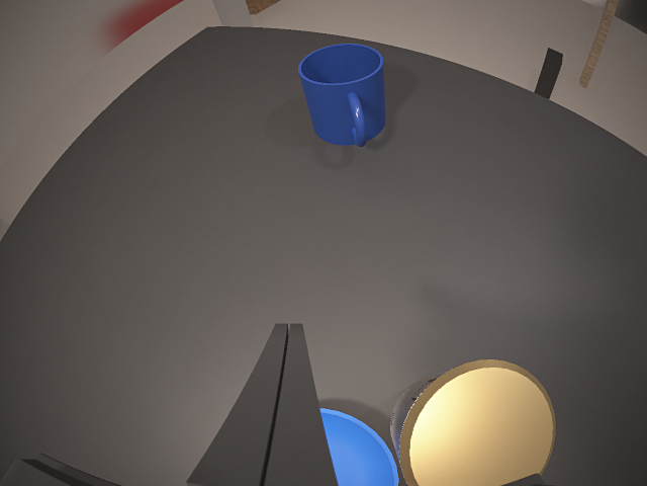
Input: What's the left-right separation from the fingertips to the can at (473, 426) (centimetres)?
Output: Relative to the jaws, the side-to-side position of the can at (473, 426) is 7.4 centimetres right.
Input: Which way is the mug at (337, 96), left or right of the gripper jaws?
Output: To center on the mug at (337, 96), the arm must translate right.
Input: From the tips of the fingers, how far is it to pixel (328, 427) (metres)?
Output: Pixel (328, 427) sits 0.127 metres from the gripper's fingertips.
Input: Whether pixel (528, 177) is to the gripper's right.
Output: yes
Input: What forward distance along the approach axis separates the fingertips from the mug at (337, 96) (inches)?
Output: In the pointing direction, the distance still to close between the jaws and the mug at (337, 96) is 7.8 inches.
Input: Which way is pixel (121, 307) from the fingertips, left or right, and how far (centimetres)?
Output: The arm's lateral step to align the jaws with pixel (121, 307) is 20.0 centimetres left.
